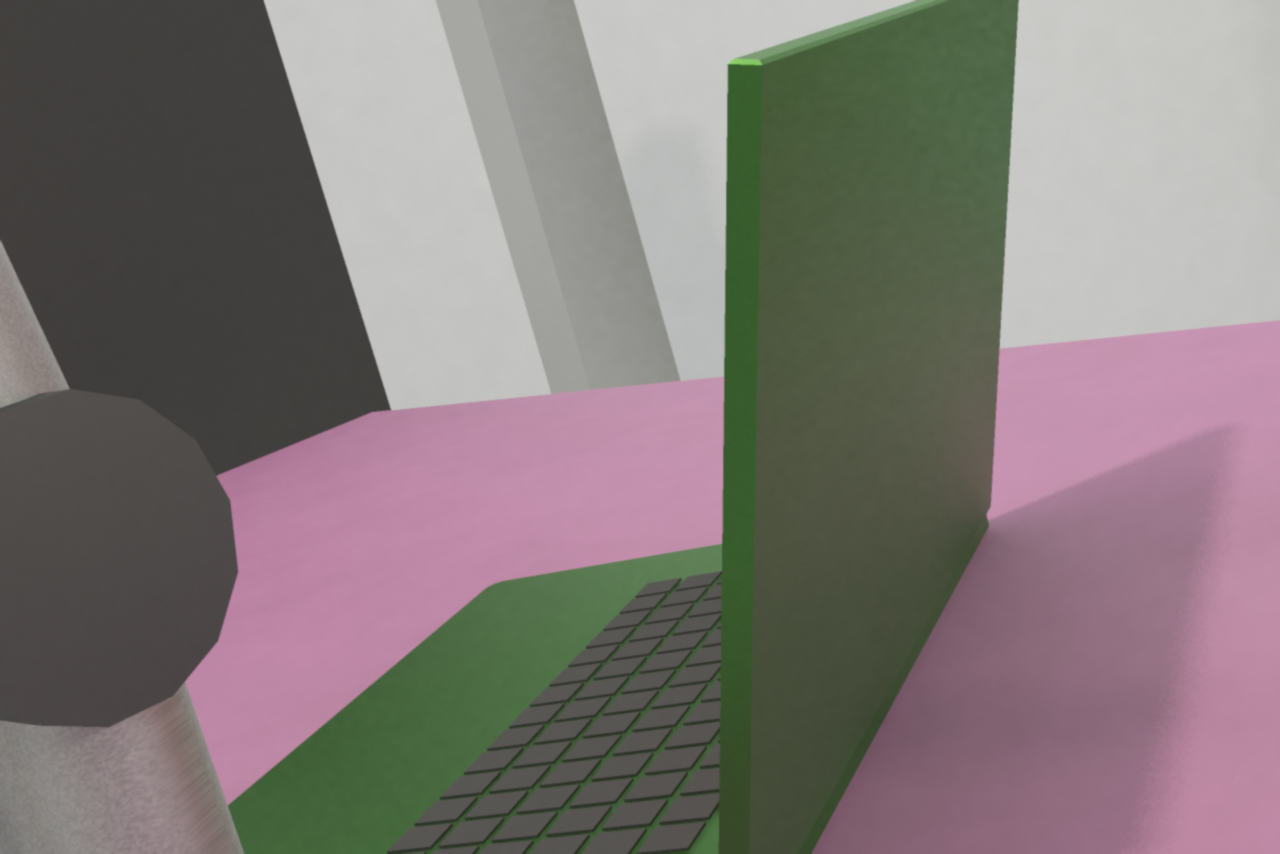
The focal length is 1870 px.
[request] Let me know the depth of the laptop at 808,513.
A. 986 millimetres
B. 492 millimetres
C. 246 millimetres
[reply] B
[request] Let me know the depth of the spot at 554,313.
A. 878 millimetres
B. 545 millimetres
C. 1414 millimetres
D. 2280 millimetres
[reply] D
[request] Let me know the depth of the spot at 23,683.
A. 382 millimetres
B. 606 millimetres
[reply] A
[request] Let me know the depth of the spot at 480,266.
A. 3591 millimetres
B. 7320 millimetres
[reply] A
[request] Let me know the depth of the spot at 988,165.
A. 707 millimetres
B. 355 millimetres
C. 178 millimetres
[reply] A
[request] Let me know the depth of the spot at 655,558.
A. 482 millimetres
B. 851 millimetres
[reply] B
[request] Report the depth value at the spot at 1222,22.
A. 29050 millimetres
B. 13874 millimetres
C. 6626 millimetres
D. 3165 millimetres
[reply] D
